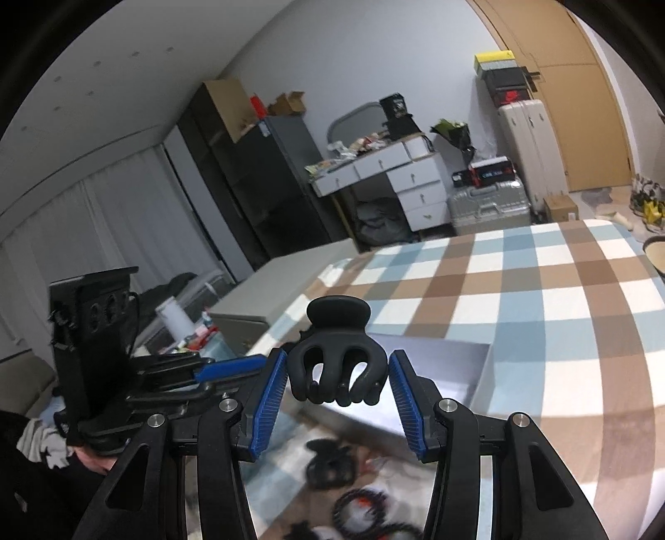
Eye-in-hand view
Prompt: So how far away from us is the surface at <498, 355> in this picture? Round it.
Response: The depth is 0.23 meters.

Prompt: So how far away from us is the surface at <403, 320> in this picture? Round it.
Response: The depth is 0.37 meters.

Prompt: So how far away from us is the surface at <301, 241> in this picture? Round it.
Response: The depth is 2.28 meters.

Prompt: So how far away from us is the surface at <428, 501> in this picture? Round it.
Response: The depth is 0.14 meters.

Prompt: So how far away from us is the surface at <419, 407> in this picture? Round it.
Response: The depth is 0.08 meters.

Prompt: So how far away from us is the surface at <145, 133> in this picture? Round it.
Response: The depth is 1.96 meters.

